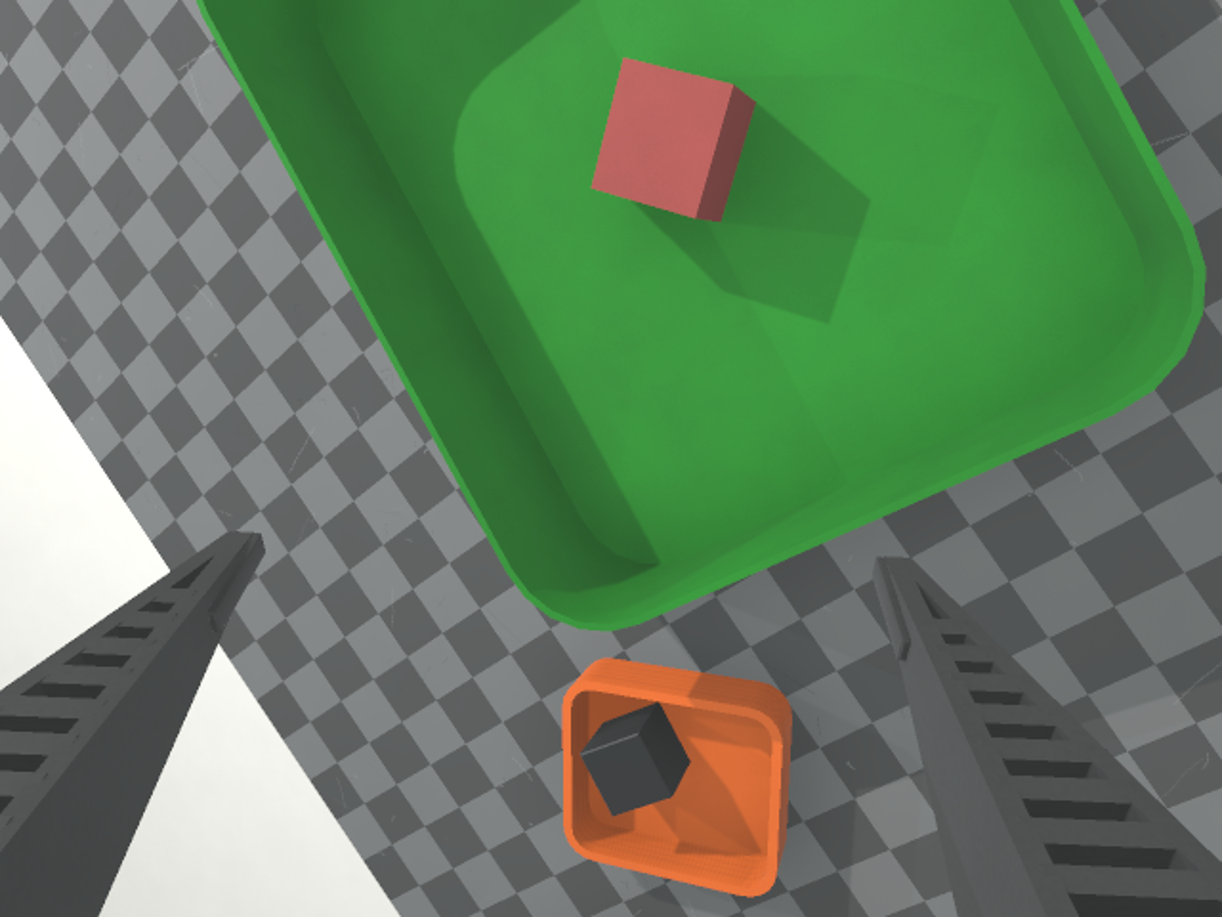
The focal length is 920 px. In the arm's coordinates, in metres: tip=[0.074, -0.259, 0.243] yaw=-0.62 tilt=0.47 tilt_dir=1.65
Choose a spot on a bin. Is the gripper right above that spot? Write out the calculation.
Bin: pixel (758, 346)
Where the gripper would land: (788, 382)
Gap right in the picture ~ -0.012 m
Gap up in the picture ~ 0.013 m
Picture right, in the arm's axes = (cos(yaw), sin(yaw)) = (cos(-0.62), sin(-0.62)) = (0.814, -0.581)
Picture up, in the arm's axes = (-sin(yaw), cos(yaw)) = (0.581, 0.814)
Move = gap right * picture right + gap up * picture up = -0.012 * (0.814, -0.581) + 0.013 * (0.581, 0.814) = (-0.002, 0.018) m
Goal = tip + move = (0.074, -0.259) + (-0.002, 0.018) = (0.072, -0.241) m
Distance to move = sqrt((-0.002)**2 + 0.018**2) = 0.018 m
Lined up (within 0.02 m)? 0.018 < 0.02, so yes
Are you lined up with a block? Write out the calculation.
Block: pixel (673, 140)
Where the gripper would land: (788, 382)
Gap right in the picture ~ -0.038 m
Gap up in the picture ~ 0.083 m
Picture right, in the arm's axes = (cos(yaw), sin(yaw)) = (cos(-0.62), sin(-0.62)) = (0.814, -0.581)
Picture up, in the arm's axes = (-sin(yaw), cos(yaw)) = (0.581, 0.814)
Move = gap right * picture right + gap up * picture up = -0.038 * (0.814, -0.581) + 0.083 * (0.581, 0.814) = (0.017, 0.090) m
Goal = tip + move = (0.074, -0.259) + (0.017, 0.090) = (0.091, -0.169) m
Distance to move = sqrt(0.017**2 + 0.090**2) = 0.092 m
Lined up (within 0.02 m)? 0.092 >= 0.02, so no
